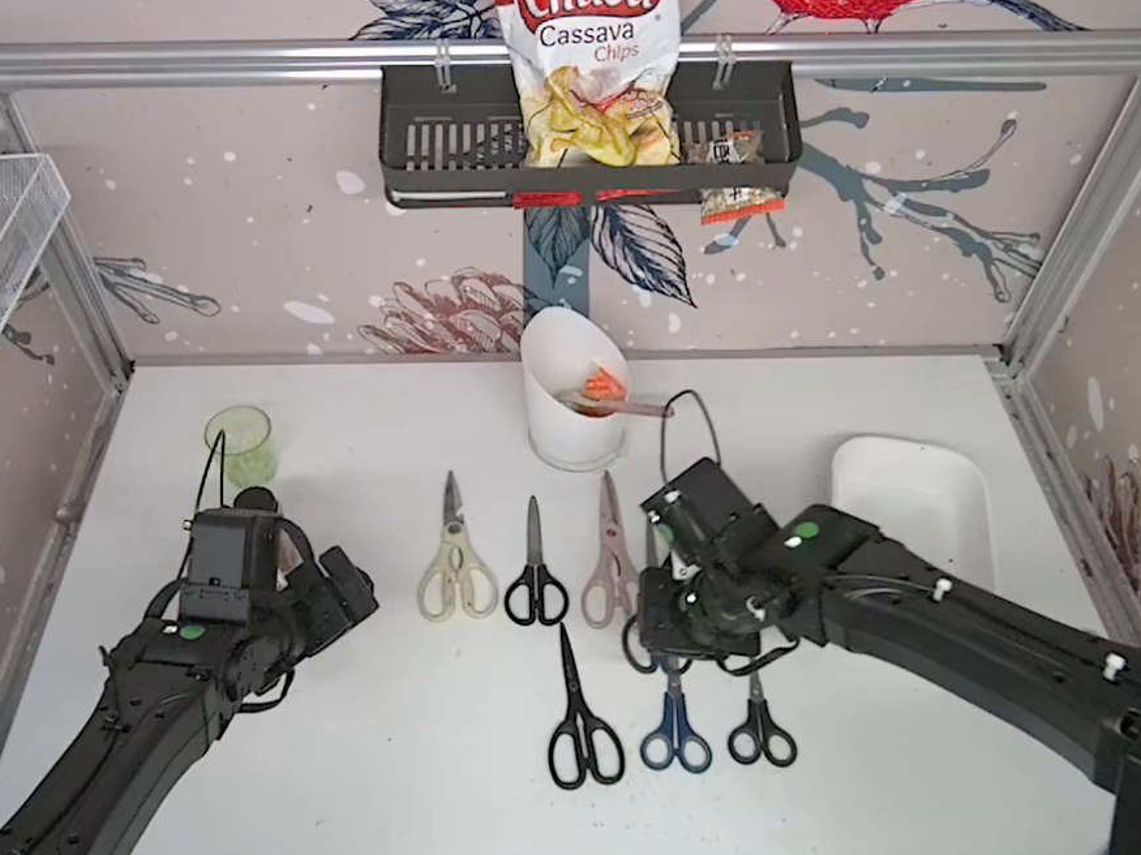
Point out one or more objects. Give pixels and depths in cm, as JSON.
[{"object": "small black scissors", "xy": [539, 597], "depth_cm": 100.2}, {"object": "small snack packet", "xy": [720, 203], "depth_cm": 91.1}, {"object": "white utensil holder cup", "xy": [577, 383], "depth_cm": 112.9}, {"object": "orange utensil in cup", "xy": [603, 392], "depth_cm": 109.6}]
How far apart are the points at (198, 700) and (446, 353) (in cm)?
75.0
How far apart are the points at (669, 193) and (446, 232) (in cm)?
33.4
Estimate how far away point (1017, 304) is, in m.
1.227
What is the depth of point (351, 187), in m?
1.103
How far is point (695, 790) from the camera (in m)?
0.879
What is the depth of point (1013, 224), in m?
1.168
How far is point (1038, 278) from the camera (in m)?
1.188
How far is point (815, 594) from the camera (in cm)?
58.4
